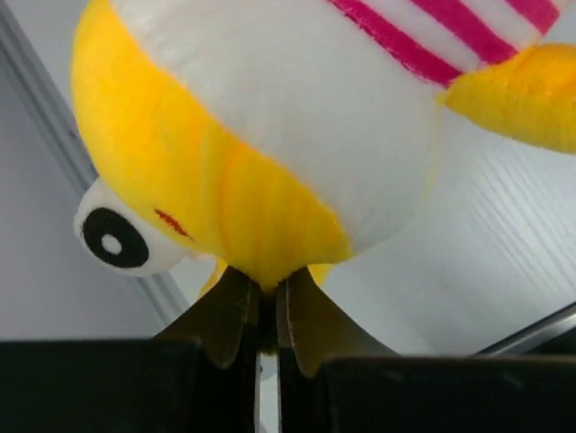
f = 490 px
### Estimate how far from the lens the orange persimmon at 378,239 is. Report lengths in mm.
I can't answer that: there isn't an orange persimmon in the photo.

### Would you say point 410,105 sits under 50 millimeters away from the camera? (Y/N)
N.

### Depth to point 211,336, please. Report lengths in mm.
80 millimeters.

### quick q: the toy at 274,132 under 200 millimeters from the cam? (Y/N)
Y.

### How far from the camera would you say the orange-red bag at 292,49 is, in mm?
I don't see an orange-red bag.

